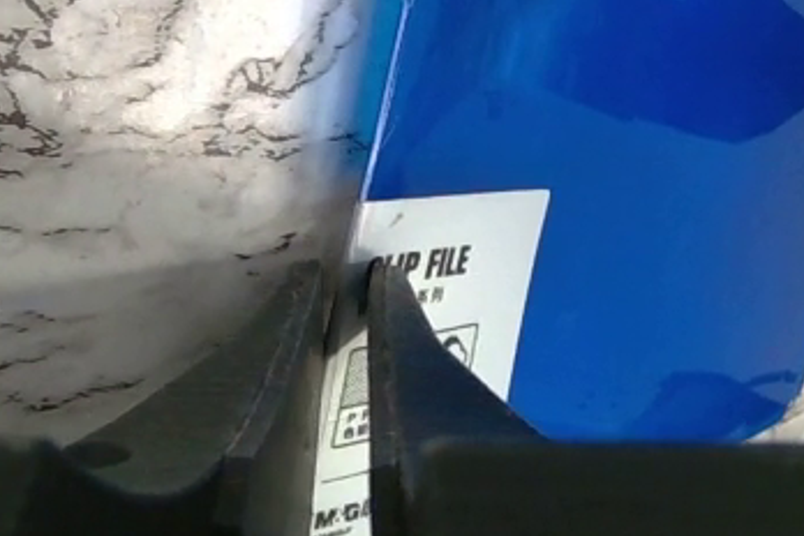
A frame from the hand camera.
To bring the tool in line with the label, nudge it right.
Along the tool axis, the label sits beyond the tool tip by 0.8 inches.
